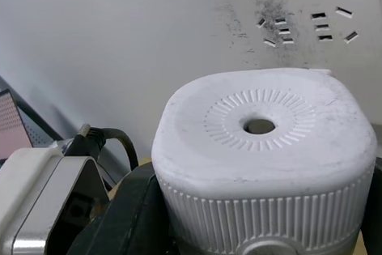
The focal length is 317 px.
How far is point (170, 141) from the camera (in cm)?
7.7
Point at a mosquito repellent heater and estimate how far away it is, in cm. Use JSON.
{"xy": [262, 172], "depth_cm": 6.7}
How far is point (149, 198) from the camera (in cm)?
7.5
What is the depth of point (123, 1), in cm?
30.7
